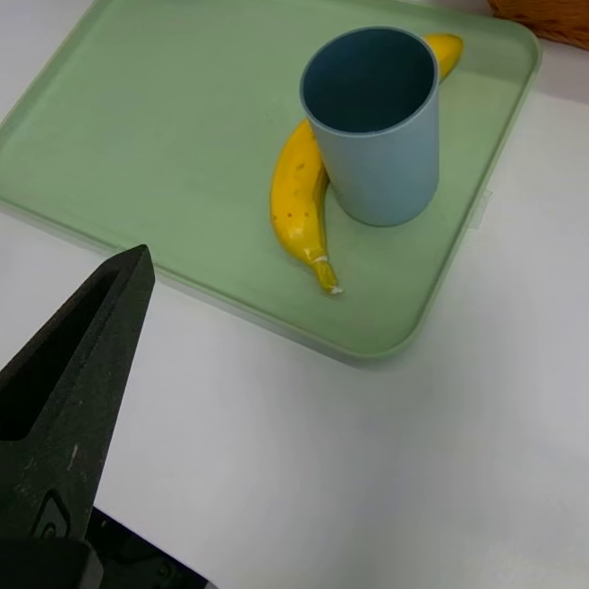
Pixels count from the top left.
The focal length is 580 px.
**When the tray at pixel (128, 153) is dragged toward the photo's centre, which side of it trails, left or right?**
Left

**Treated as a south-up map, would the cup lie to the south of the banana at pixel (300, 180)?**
Yes

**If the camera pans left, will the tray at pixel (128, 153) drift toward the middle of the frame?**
Yes

